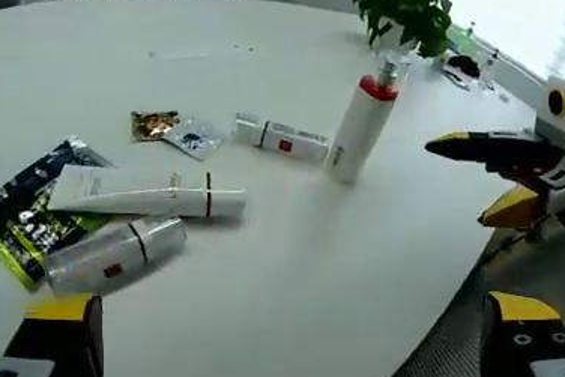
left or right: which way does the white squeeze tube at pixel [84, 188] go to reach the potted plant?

right

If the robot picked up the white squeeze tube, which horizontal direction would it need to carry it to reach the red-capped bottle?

right

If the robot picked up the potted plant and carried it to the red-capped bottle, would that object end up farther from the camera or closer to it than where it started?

closer

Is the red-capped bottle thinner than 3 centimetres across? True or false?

false

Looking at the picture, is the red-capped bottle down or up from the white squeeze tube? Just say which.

up

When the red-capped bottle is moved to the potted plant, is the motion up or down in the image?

up

